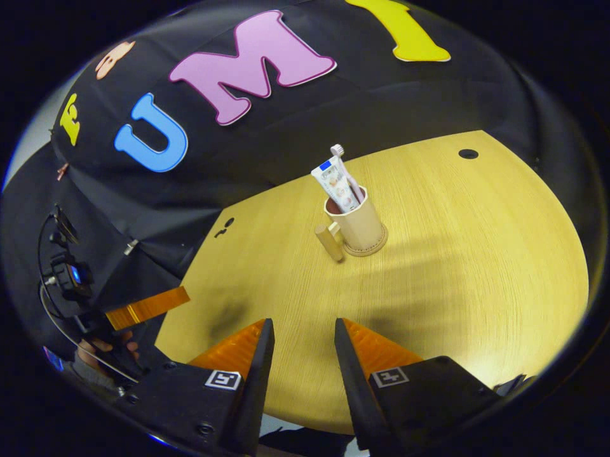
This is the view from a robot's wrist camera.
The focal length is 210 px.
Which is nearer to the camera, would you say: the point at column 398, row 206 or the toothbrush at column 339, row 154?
The toothbrush at column 339, row 154.

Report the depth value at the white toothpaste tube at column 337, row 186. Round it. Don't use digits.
Thirty-three centimetres.

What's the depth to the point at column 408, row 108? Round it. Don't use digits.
Forty centimetres.

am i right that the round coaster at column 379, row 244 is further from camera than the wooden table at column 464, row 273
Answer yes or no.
Yes.

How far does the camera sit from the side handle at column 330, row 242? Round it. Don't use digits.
Thirty-three centimetres.

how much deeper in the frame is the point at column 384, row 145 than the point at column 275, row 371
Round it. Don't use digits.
Twenty-seven centimetres.

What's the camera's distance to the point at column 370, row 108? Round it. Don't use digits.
Forty-three centimetres.

